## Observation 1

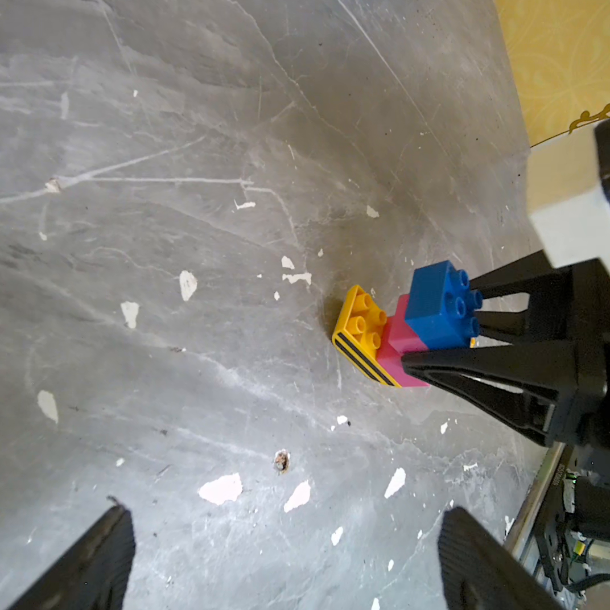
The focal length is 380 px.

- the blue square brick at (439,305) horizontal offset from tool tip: Right: 0.078 meters.
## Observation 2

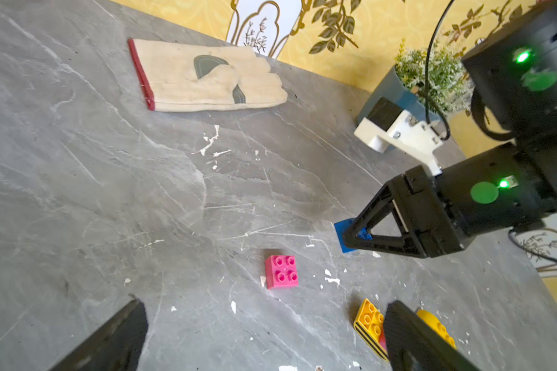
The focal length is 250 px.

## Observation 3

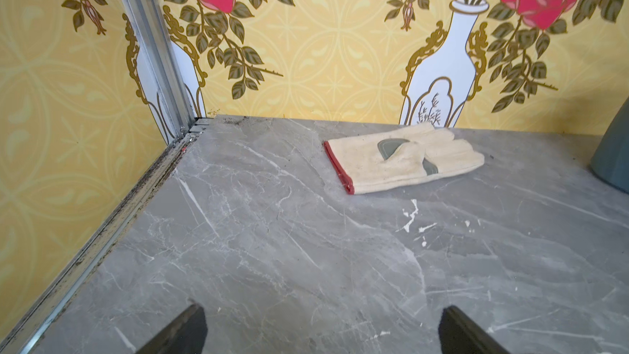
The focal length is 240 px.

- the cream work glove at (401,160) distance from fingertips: 0.327 meters.
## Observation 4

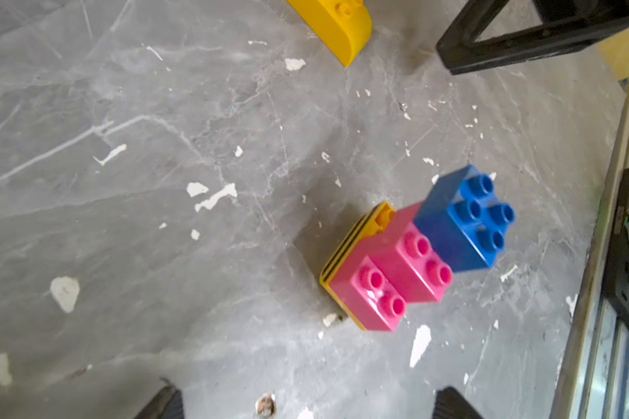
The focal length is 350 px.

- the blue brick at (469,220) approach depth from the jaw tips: 0.060 meters.
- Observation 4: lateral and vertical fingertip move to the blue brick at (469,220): Right: 0.066 meters, up: 0.021 meters.
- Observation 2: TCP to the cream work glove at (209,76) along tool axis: 0.356 meters.
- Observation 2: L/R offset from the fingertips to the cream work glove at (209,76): Left: 0.084 meters.
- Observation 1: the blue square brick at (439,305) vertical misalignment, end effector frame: Up: 0.006 meters.
